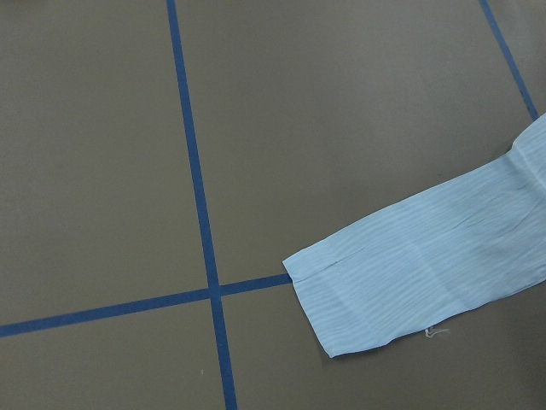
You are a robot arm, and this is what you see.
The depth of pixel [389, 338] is 0.37 meters.
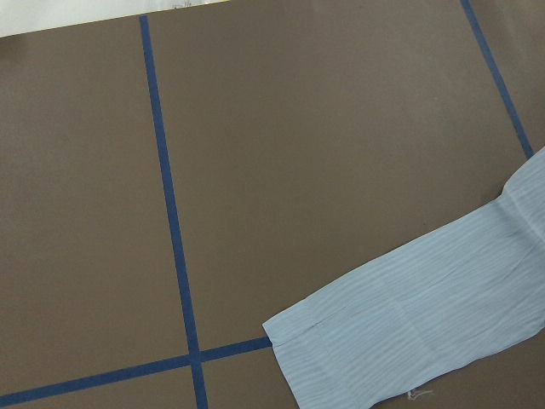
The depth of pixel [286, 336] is 0.38 meters.
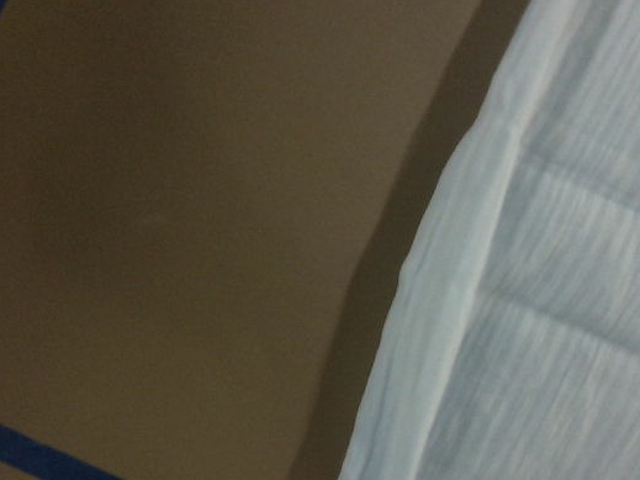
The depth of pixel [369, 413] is 0.18 meters.
